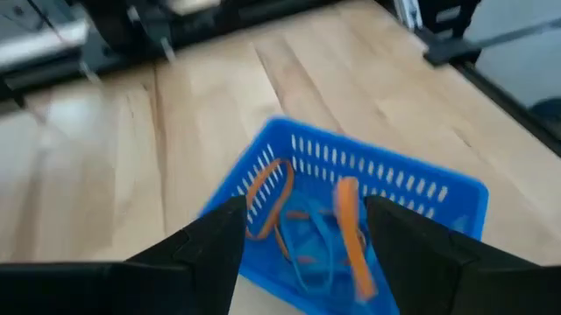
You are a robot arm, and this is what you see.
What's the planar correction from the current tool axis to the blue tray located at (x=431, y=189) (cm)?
9.0 cm to the right / 2.8 cm down
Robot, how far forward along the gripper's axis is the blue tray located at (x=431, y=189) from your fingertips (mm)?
About 76 mm
